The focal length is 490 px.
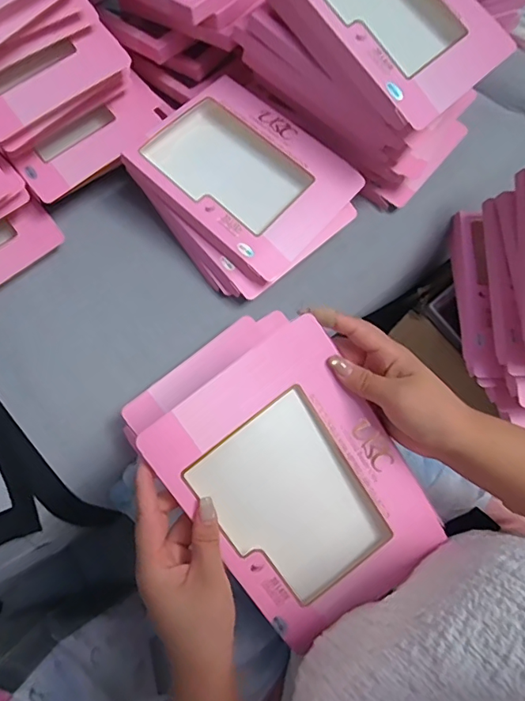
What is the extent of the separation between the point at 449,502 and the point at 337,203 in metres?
0.34

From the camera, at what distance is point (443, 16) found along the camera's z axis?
0.49 meters

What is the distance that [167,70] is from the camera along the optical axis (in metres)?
0.60

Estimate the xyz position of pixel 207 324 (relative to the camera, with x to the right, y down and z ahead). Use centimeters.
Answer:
(-5.9, -2.8, 53.3)

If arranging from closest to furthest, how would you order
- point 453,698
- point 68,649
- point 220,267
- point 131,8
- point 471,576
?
point 453,698 → point 471,576 → point 220,267 → point 131,8 → point 68,649

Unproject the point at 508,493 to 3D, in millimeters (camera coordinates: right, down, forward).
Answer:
(185, 108, 372)

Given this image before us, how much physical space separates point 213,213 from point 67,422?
258 millimetres

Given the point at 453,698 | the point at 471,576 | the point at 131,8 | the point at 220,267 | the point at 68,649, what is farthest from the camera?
the point at 68,649

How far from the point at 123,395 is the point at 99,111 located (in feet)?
1.06

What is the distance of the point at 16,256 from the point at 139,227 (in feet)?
0.45

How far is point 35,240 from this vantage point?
55.5 centimetres

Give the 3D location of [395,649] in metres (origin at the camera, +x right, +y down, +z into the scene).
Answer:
(0.074, 0.167, 0.276)

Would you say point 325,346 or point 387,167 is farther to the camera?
point 387,167

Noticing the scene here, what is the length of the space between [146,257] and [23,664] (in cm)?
51.0

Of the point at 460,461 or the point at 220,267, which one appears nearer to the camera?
the point at 460,461

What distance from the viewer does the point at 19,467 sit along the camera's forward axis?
46.1 cm

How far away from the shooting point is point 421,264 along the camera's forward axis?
640mm

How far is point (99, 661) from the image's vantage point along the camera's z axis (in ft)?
2.30

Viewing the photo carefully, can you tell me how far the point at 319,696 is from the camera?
0.31 metres

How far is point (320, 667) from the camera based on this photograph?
337 millimetres

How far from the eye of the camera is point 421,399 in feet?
1.17

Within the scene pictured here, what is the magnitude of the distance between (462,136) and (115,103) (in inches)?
16.84

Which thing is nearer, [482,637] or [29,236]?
[482,637]
